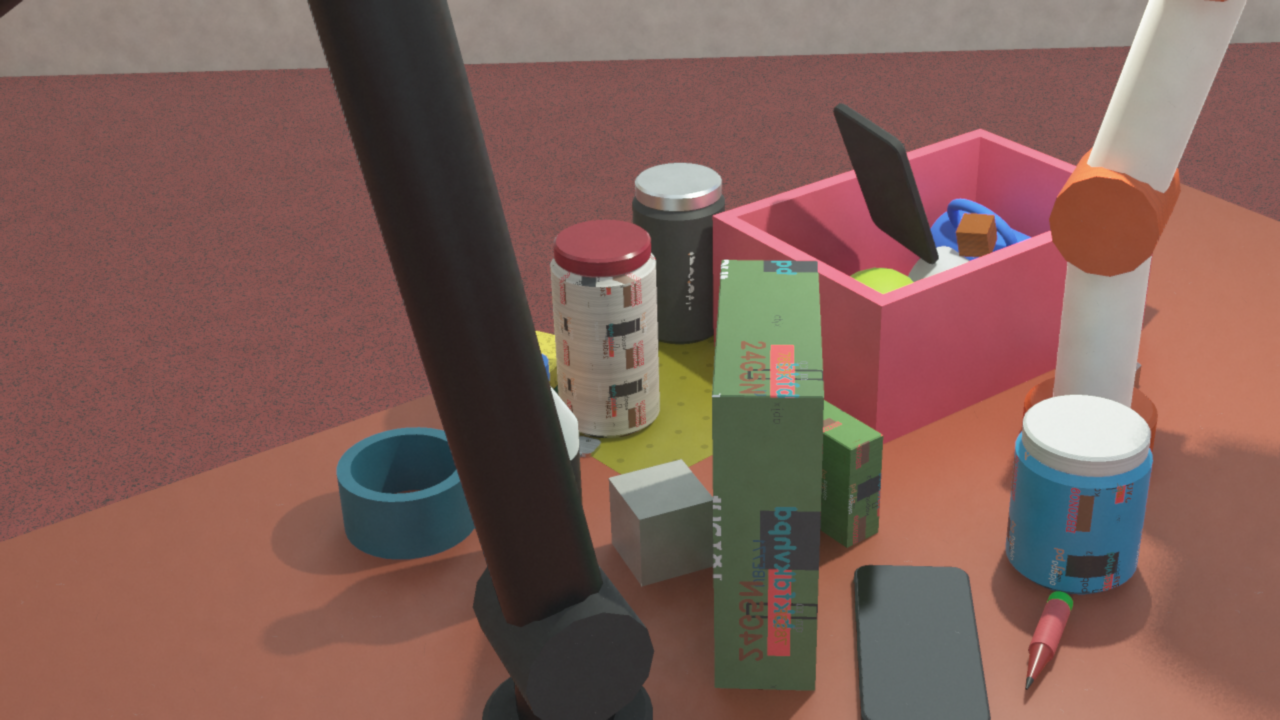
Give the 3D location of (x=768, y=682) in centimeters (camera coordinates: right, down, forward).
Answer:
(7.8, 19.5, 97.9)

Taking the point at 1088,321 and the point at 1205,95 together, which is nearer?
the point at 1205,95

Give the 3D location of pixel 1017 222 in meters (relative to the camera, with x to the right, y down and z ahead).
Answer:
(0.333, -0.121, 1.424)

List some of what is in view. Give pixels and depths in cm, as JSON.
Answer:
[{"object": "block", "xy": [661, 522], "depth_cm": 105.8}, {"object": "jar", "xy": [1079, 494], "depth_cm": 101.1}]

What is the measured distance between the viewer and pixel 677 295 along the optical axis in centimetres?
133.5

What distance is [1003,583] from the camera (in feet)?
3.500

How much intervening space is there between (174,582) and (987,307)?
624mm

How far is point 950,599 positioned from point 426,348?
0.437 meters

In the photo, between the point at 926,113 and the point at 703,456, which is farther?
the point at 926,113

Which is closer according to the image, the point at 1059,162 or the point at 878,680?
the point at 878,680

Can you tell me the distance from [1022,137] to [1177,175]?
2.391m

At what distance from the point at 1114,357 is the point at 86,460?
1.753m

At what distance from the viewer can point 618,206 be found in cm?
319.8

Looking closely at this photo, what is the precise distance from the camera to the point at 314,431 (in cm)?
249.2

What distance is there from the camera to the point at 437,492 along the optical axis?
3.592ft

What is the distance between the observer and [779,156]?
339.7 cm

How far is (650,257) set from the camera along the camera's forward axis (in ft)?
3.935

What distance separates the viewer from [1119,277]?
1.113m
